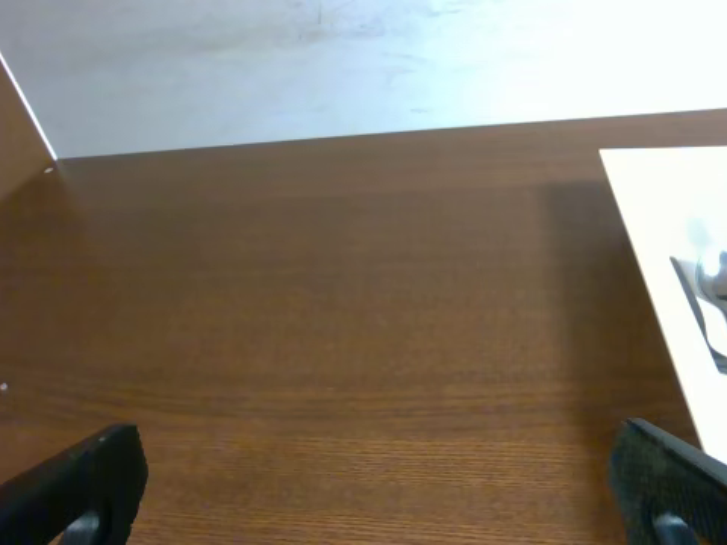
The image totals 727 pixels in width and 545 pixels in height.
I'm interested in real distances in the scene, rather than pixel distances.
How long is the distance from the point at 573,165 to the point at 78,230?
0.51 m

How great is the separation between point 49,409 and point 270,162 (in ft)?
1.17

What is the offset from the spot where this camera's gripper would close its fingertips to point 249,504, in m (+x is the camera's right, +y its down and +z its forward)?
(-0.061, 0.086, 0.160)

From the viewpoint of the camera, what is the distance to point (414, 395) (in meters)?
0.29

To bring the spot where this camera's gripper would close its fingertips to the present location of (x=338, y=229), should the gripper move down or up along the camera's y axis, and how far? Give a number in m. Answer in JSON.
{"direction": "up", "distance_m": 0.073}

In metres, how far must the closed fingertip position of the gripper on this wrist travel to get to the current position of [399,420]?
0.19

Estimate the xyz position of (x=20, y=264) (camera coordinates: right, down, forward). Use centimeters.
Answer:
(-33.3, -0.8, 48.6)

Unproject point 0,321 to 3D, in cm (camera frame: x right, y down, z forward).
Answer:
(-30.1, 4.1, 41.5)

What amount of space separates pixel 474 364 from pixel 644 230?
142 millimetres

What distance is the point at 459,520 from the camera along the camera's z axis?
0.763 feet

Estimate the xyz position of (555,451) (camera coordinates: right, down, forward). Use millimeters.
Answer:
(100, 94, 252)

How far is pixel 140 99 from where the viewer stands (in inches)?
24.65

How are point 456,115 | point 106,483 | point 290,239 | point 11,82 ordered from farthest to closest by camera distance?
point 11,82 > point 456,115 > point 290,239 > point 106,483

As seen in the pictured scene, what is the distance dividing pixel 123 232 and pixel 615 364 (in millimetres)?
460

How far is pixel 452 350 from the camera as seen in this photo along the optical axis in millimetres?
317

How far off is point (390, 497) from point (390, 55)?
1.545 ft

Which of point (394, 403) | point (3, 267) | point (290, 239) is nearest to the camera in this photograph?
point (394, 403)

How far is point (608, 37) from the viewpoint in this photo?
0.51m

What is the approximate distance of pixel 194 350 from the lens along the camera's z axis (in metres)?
0.35

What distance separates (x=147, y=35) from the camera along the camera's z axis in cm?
57.6

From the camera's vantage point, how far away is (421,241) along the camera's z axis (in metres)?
0.42

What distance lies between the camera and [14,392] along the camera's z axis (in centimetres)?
34.6

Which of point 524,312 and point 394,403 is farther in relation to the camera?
point 524,312

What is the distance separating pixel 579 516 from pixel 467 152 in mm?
399

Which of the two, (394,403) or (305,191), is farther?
(305,191)

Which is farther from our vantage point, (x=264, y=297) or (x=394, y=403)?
(x=264, y=297)

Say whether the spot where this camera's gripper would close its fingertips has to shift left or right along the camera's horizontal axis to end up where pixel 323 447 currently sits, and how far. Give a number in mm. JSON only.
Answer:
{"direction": "left", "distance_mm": 25}
